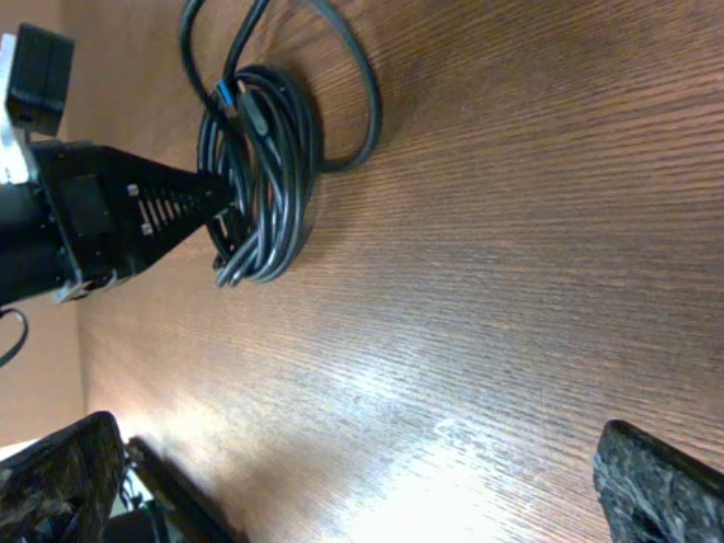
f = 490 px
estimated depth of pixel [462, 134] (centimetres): 18.4
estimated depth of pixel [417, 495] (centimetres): 21.5
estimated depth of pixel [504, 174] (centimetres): 17.1
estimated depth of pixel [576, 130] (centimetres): 14.9
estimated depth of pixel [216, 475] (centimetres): 40.2
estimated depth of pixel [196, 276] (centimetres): 41.1
